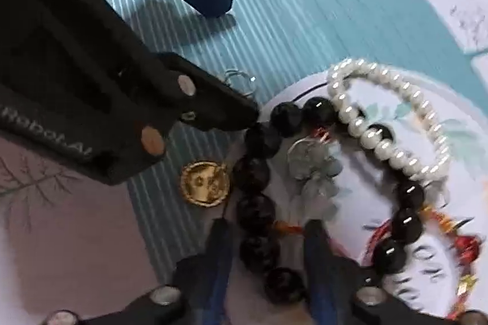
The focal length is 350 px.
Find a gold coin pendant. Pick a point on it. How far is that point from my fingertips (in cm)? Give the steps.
Where the fingertips would meet: pixel (270, 234), depth ~ 12.9 cm
Gold coin pendant: pixel (204, 182), depth ~ 13.7 cm
Forward = object depth - fingertip depth = 13.7 - 12.9 = 0.8 cm
Right of the fingertips ~ -2.6 cm
Down from the fingertips ~ -1.9 cm
Straight-line distance = sqrt(forward**2 + right**2 + down**2) = sqrt(0.8**2 + (-2.6)**2 + (-1.9)**2) = 3.3 cm
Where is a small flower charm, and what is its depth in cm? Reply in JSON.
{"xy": [314, 165], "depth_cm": 14.7}
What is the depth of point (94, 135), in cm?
7.0
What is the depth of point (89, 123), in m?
0.069
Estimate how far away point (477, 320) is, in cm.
6.5
